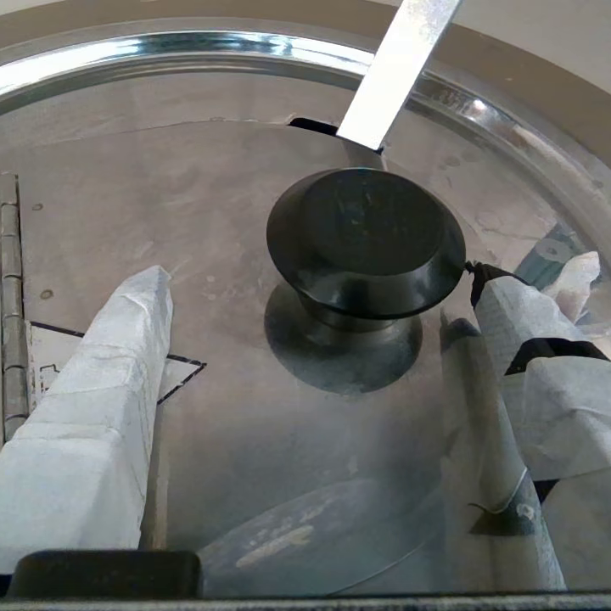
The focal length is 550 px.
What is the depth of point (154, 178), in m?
0.157
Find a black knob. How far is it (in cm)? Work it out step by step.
Location: (365, 240)
Edge pixels: (267, 243), (463, 243)
Apparent size = 463 − 267 = 196 px
Real size ≈ 4.1 cm
Depth = focal length × real size ÷ apparent size = 550 × 4.1 ÷ 196 = 11.5 cm
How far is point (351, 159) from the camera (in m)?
0.164
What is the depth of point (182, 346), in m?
0.127
